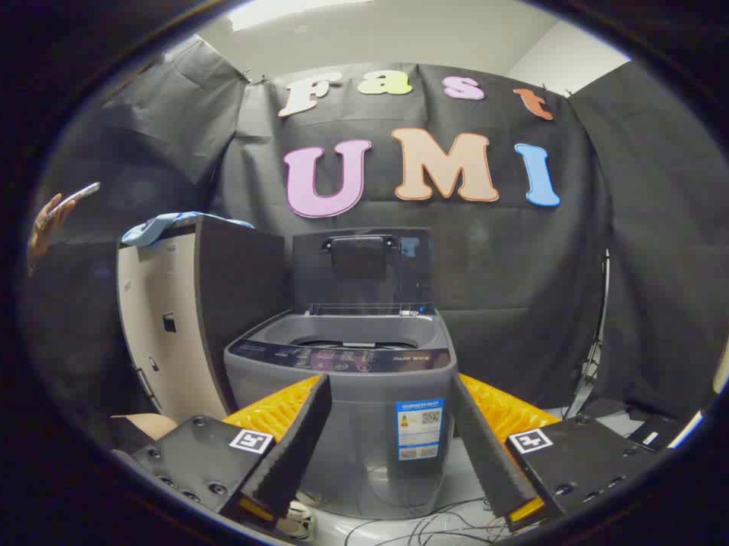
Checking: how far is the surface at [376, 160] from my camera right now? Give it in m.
0.739 metres
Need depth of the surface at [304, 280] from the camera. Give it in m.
0.628 metres
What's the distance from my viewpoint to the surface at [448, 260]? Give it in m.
0.722 metres
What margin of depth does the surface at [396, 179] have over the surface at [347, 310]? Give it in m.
0.125 metres
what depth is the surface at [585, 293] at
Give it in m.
0.639 metres
